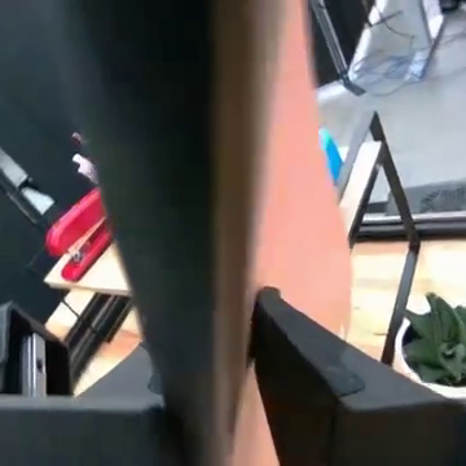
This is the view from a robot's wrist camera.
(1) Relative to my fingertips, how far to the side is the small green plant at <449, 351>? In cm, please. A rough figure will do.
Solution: Estimate: 17 centimetres to the right.
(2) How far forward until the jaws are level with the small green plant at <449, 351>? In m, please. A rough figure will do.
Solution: Still 0.15 metres.
